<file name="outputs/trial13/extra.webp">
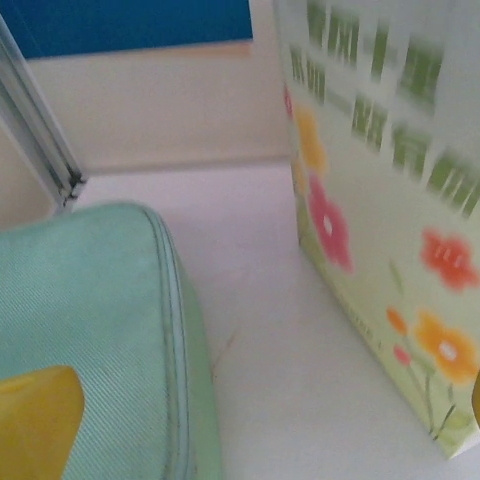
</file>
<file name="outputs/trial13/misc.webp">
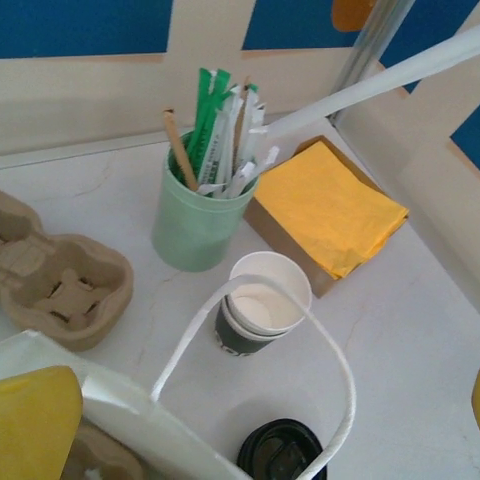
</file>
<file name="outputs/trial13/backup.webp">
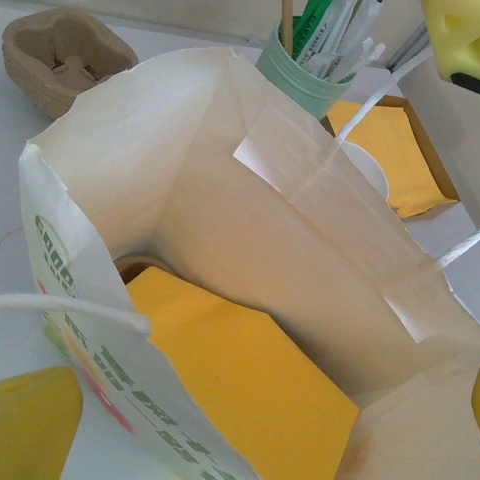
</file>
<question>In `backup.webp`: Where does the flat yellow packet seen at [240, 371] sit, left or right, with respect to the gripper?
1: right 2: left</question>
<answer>2</answer>
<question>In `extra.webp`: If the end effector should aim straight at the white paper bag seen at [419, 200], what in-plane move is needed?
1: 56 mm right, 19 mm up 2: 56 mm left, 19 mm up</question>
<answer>1</answer>
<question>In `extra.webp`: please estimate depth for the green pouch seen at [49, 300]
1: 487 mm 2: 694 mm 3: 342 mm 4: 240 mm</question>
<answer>4</answer>
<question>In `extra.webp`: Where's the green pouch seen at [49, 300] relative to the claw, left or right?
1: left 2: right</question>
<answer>1</answer>
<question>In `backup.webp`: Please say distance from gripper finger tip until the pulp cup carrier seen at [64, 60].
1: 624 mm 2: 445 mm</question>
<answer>2</answer>
